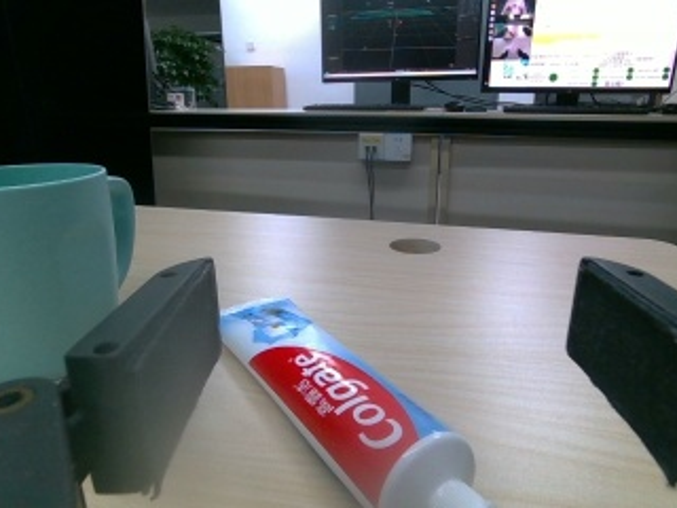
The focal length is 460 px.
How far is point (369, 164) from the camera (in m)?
1.452
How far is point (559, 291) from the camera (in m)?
0.336
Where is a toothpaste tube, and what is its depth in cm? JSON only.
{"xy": [400, 460], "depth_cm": 13.6}
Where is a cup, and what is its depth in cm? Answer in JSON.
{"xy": [20, 229], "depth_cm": 20.0}
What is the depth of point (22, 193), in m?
0.196
